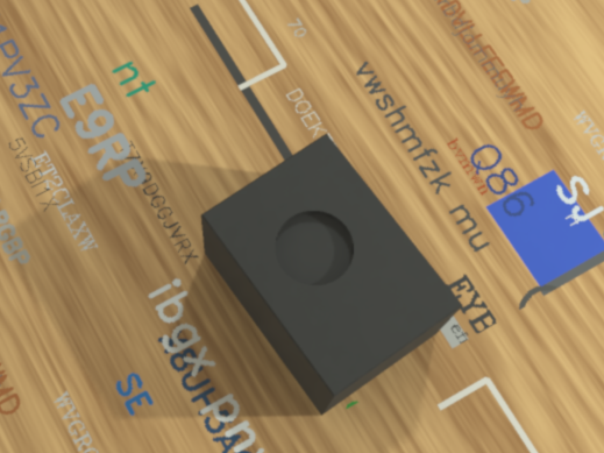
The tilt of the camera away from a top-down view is 20 deg.
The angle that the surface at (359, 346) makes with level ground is 0 deg.
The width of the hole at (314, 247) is 2.2 cm.
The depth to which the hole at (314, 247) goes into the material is 0.3 cm.
